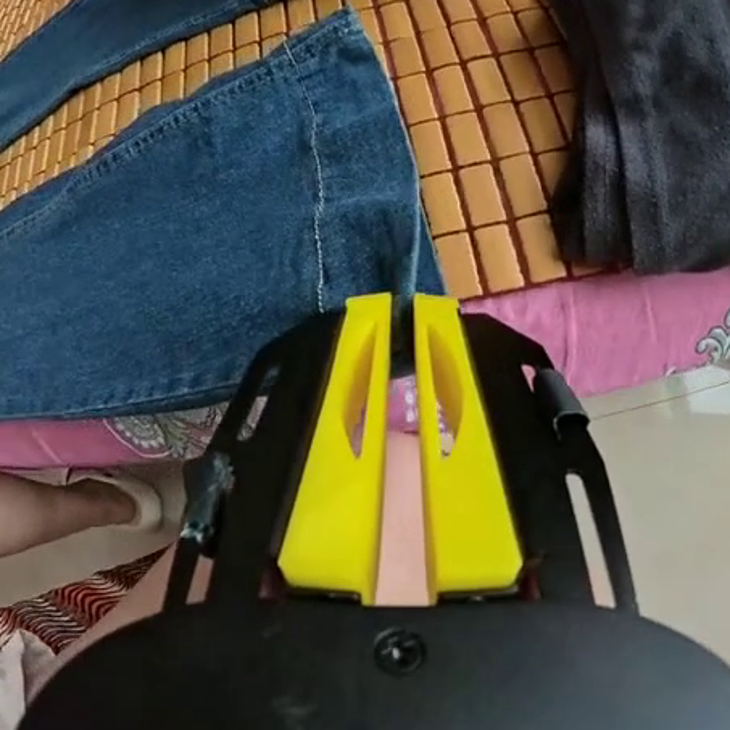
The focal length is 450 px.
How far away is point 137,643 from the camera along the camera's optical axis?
5.0 cm

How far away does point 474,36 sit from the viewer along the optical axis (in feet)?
0.800

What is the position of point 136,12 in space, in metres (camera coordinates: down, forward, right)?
(-0.340, 0.331, -0.242)

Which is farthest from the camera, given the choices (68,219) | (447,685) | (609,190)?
(68,219)

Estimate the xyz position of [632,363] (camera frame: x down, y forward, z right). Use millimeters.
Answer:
(3, 235, 155)

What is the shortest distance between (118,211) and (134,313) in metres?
0.078

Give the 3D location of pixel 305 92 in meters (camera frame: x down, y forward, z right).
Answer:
(-0.168, 0.248, -0.040)

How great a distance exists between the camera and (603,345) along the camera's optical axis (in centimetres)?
23.0

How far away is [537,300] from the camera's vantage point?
0.228m

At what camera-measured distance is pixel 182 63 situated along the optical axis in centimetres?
30.4

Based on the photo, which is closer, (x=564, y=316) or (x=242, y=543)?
(x=242, y=543)

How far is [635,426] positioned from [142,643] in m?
0.809

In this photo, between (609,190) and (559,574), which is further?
(609,190)

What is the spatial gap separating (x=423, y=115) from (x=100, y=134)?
27.8cm

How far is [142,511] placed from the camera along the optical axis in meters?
0.814

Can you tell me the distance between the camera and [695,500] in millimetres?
649

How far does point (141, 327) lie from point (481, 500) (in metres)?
0.265

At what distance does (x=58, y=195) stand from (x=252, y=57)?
0.625ft

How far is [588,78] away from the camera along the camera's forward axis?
19.7cm

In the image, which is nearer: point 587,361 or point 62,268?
point 587,361

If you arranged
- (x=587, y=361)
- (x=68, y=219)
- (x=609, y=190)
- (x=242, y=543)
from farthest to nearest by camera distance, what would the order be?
(x=68, y=219) → (x=587, y=361) → (x=609, y=190) → (x=242, y=543)

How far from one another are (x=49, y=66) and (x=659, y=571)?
116.1 centimetres

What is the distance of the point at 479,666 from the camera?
0.154ft
